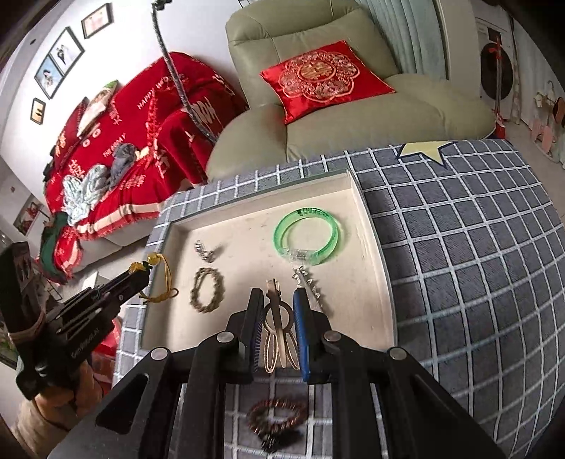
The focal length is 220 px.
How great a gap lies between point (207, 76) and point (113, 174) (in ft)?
2.884

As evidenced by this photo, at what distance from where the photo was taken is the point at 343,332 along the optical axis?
0.185 meters

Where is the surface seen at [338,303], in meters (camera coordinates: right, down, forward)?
(0.060, 0.061, 0.202)

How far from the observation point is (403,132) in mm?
446

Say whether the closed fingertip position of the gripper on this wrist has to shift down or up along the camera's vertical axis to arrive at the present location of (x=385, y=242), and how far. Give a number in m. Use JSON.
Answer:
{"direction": "up", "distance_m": 0.035}

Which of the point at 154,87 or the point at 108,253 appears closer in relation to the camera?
the point at 154,87

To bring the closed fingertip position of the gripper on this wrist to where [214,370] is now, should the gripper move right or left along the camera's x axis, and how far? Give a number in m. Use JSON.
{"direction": "left", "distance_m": 0.020}

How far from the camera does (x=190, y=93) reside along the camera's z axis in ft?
3.021

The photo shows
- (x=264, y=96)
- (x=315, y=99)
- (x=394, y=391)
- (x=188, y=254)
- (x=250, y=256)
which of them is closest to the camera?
(x=394, y=391)

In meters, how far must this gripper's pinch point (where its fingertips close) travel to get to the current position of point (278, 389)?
0.117

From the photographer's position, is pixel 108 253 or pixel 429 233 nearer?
pixel 429 233

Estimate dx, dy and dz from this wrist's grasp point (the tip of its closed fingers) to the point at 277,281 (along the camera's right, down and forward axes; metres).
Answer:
(-0.001, 0.008, 0.110)

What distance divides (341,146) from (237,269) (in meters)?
0.420

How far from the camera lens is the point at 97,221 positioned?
3.337 feet

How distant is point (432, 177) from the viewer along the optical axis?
23.6cm

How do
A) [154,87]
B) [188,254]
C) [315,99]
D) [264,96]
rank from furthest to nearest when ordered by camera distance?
1. [154,87]
2. [264,96]
3. [315,99]
4. [188,254]

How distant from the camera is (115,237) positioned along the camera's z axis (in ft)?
3.709

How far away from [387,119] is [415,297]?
0.517 metres

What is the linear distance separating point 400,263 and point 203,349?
206mm

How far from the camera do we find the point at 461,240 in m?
0.180

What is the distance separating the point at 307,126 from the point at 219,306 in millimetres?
576

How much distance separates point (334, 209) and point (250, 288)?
0.140 m

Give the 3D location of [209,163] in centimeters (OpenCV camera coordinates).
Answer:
(-20.7, -23.9, 61.5)

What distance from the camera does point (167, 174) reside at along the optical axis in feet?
2.504

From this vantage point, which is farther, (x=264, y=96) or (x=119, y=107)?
(x=119, y=107)

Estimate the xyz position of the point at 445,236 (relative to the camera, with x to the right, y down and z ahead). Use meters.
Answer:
(0.191, -0.005, 0.191)

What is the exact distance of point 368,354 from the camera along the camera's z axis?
0.216 ft
